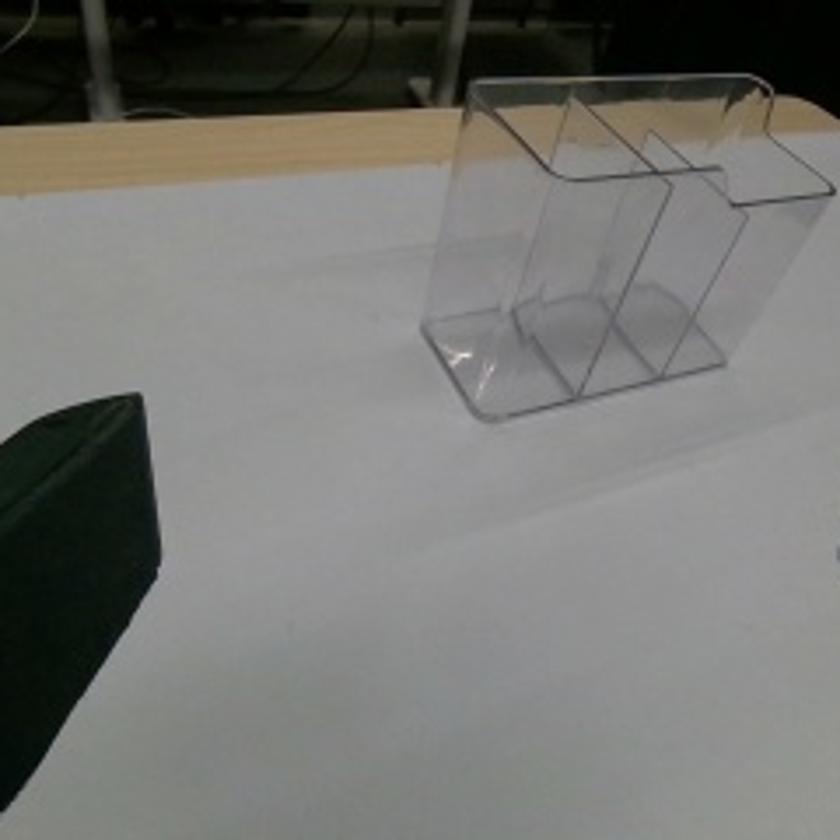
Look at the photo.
Prompt: How far from the camera would you say the organizer is?
Response: roughly 22.8cm

Prompt: Can you estimate how wide the organizer actually is?
Response: roughly 13.4cm

